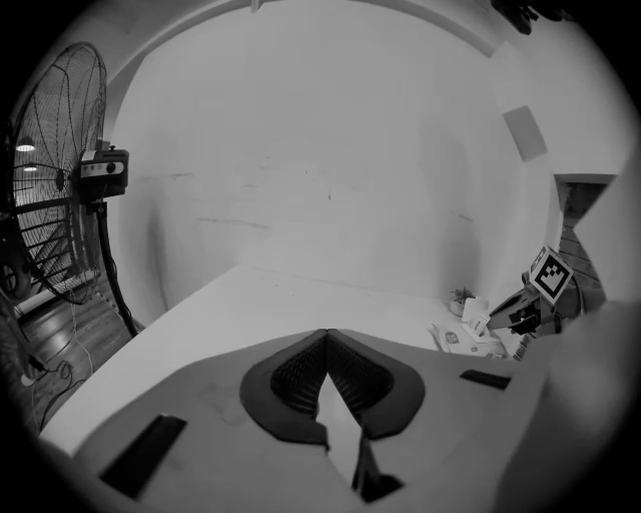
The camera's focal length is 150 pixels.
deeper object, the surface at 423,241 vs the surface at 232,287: The surface at 423,241.
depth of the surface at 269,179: 15.0 inches.
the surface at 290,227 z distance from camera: 16.3 inches.
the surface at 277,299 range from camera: 13.0 inches.
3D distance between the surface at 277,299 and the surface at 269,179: 12.5 inches.
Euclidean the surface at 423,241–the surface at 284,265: 16.8 inches.
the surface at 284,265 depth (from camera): 17.5 inches.
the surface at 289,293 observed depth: 14.3 inches.
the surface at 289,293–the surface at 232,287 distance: 5.5 inches.
